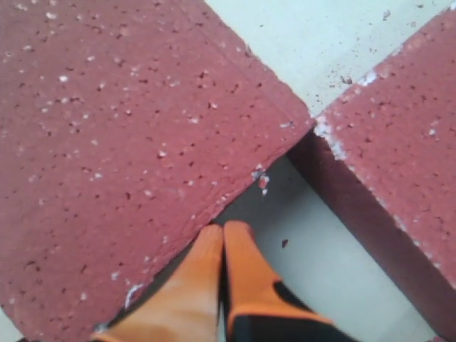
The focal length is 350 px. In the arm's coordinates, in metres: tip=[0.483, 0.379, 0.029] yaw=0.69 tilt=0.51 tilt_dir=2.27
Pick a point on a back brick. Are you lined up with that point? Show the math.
Back brick: pixel (406, 156)
Where the gripper would land: (225, 248)
Gap right in the picture: about 0.062 m
Gap up in the picture: about 0.033 m
Picture right, in the arm's axes = (cos(yaw), sin(yaw)) = (cos(0.69), sin(0.69)) = (0.771, 0.637)
Picture up, in the arm's axes = (-sin(yaw), cos(yaw)) = (-0.637, 0.771)
Move = gap right * picture right + gap up * picture up = 0.062 * (0.771, 0.637) + 0.033 * (-0.637, 0.771) = (0.027, 0.065) m
Goal = tip + move = (0.483, 0.379) + (0.027, 0.065) = (0.510, 0.444) m
Distance to move = sqrt(0.027^2 + 0.065^2) = 0.070 m
Lined up (within 0.02 m)? 0.070 >= 0.02, so no
